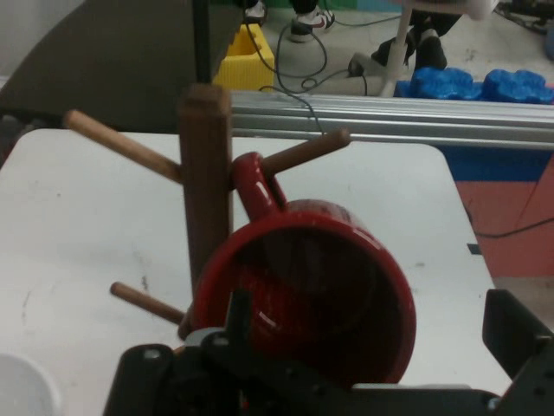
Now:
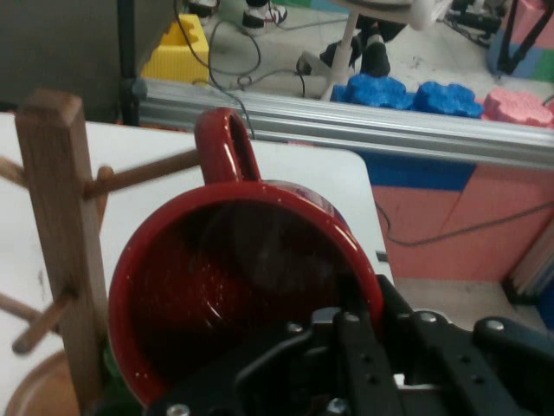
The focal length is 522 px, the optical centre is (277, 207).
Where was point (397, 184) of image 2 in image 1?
[470, 177]
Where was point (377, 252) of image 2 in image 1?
[469, 245]
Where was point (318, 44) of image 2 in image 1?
[368, 45]
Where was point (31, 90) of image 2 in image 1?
[113, 107]
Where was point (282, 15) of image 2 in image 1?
[330, 19]
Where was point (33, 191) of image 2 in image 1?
[187, 184]
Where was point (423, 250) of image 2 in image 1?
[499, 245]
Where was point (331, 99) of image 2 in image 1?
[395, 95]
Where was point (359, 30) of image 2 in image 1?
[412, 26]
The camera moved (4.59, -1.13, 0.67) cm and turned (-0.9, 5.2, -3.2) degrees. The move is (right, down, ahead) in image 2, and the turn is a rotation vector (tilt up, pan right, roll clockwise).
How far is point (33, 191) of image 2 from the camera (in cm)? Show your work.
In image 1: (187, 184)
Lens distortion: small
Without the rotation = (187, 184) rotated by (0.9, -5.2, 3.2) degrees = (139, 169)
Shift in x = 139 - 33 = 106 px
Pixels from centre = 139 - 277 = -138 px
Depth = (focal length * move right - pixels from centre * move ahead) / shift = (522 * 4.59 - (-138) * 0.67) / 106 = (2395.98 - (-92.46)) / 106 = 2488.44 / 106 = 23.5 cm
